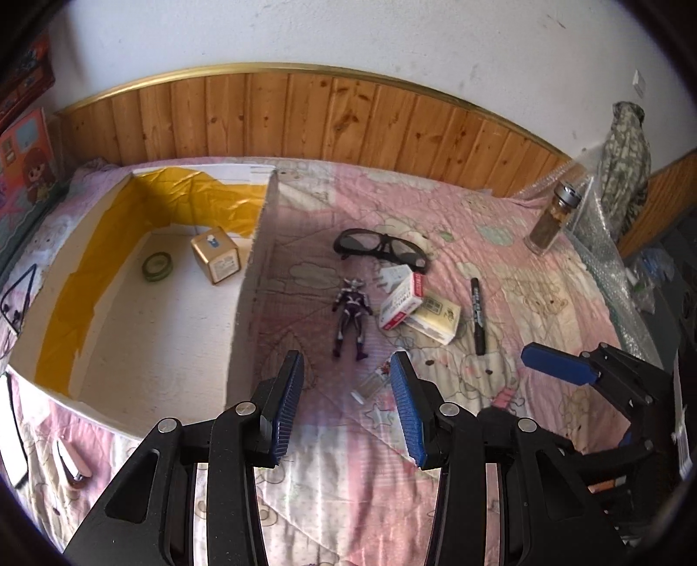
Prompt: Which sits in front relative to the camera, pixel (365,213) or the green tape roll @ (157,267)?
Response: the green tape roll @ (157,267)

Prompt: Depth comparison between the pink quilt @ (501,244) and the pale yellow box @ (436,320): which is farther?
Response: the pink quilt

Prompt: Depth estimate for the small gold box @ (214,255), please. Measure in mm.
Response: 283 mm

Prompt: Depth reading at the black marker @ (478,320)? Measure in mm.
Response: 338 mm

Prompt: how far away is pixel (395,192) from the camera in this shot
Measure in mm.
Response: 536 mm

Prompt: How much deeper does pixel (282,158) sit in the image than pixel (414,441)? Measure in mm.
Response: 477 mm

